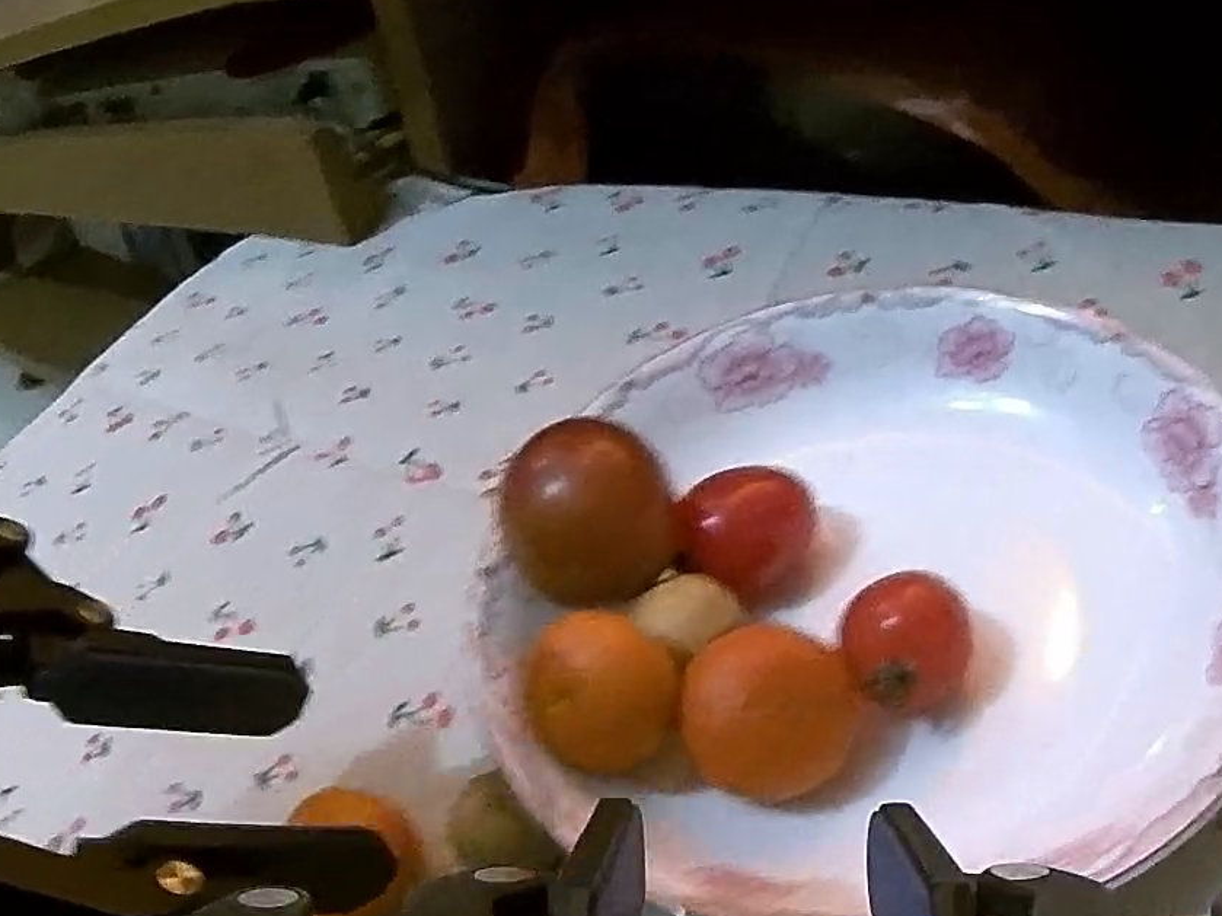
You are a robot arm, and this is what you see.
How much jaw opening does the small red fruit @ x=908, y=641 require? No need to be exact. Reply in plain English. Around 0.03 m across.
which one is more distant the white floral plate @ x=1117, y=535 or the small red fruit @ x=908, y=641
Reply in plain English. The farther one is the white floral plate.
